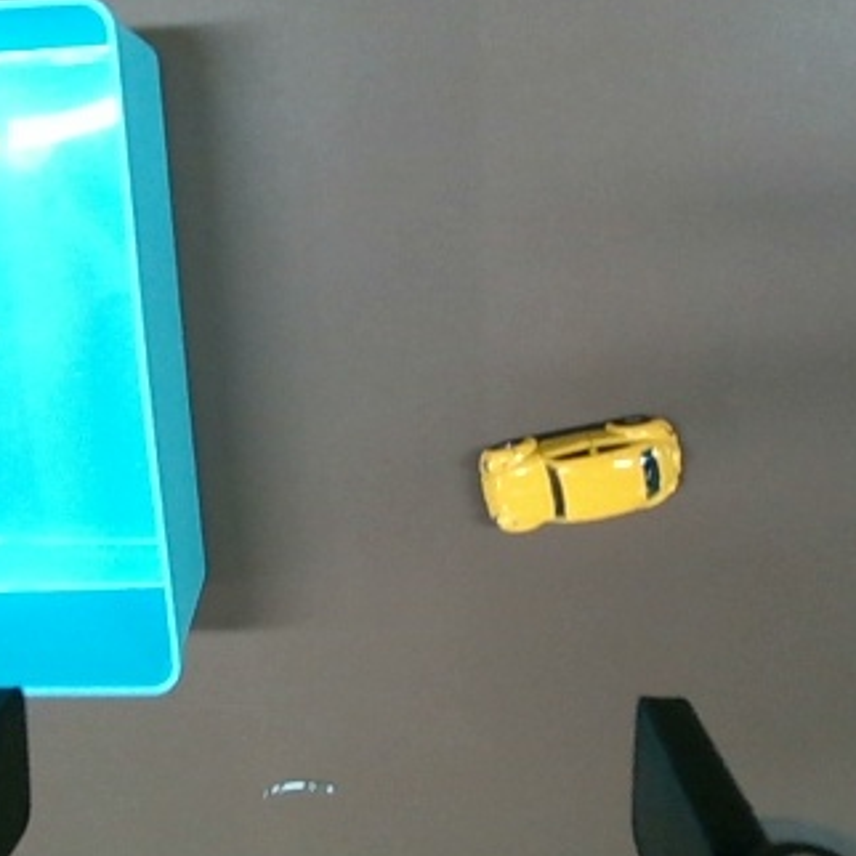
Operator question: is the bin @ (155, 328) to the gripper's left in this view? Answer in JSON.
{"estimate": true}
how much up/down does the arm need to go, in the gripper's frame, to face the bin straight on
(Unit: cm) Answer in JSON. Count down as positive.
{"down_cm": -5.1}
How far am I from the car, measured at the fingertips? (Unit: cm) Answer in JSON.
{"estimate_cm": 38.1}
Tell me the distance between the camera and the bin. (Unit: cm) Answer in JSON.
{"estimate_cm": 48.3}
